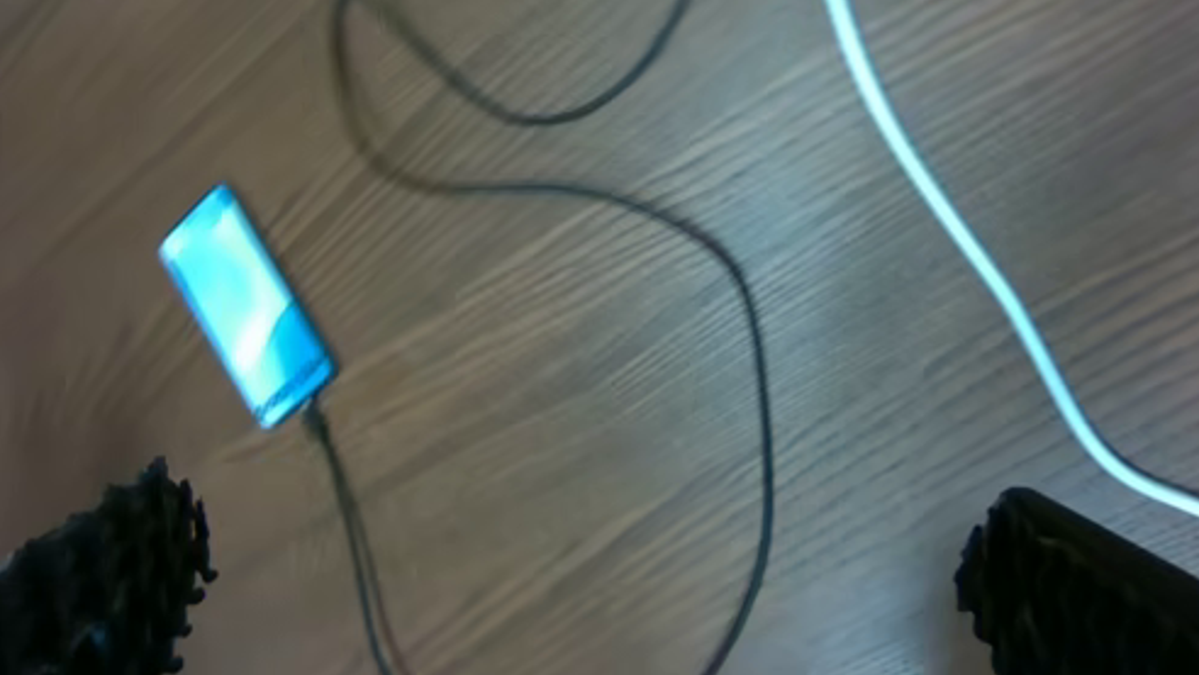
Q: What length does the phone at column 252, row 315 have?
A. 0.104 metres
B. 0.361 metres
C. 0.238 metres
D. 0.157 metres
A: D. 0.157 metres
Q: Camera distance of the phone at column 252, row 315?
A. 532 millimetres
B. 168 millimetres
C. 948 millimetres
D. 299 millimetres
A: A. 532 millimetres
